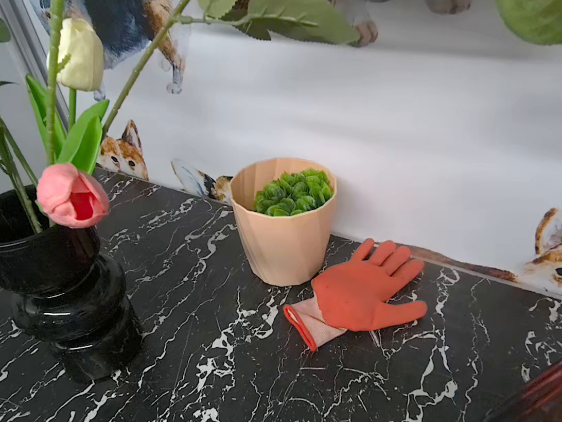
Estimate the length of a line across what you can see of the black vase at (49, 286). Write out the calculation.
Physical size ≈ 9.7 cm
Edge pixels: (12, 311), (100, 254)
Size in the image = √((100 - 12)² + (311 - 254)²) = 105 px
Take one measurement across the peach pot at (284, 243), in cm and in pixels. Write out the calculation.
Physical size ≈ 16.7 cm
Edge pixels: (281, 157), (294, 284)
Size in the image = √((294 - 281)² + (284 - 157)²) = 128 px
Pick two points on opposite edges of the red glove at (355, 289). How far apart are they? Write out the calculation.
Physical size ≈ 19.6 cm
Edge pixels: (284, 312), (421, 270)
Size in the image = √((421 - 284)² + (312 - 270)²) = 143 px
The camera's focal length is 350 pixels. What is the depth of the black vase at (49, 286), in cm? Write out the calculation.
Depth = focal length · physical size / size in the image = 350 · 9.7 / 105 = 32.3 cm
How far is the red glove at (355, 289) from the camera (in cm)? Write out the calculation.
Depth = focal length · physical size / size in the image = 350 · 19.6 / 143 = 48.0 cm
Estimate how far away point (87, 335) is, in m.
0.354
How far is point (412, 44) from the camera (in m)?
0.397
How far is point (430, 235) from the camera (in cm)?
52.4
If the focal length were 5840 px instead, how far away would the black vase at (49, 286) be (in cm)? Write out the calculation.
Depth = focal length · physical size / size in the image = 5840 · 9.7 / 105 = 539.5 cm
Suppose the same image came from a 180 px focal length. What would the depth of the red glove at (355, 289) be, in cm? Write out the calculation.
Depth = focal length · physical size / size in the image = 180 · 19.6 / 143 = 24.7 cm
